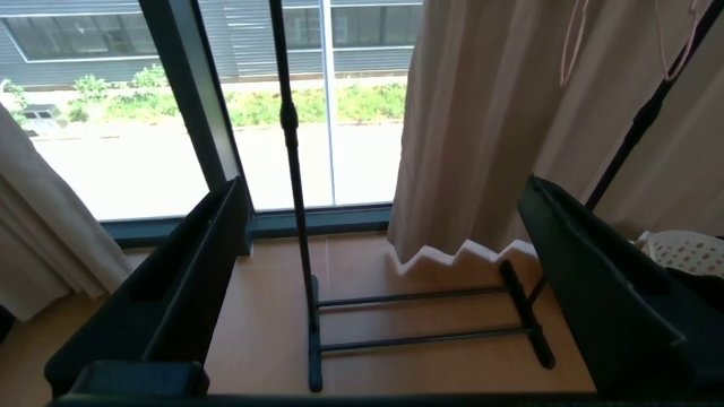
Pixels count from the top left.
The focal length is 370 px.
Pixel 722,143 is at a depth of 112.4 cm.
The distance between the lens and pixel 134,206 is 149.6 cm.
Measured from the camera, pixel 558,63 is 90.0 cm away.
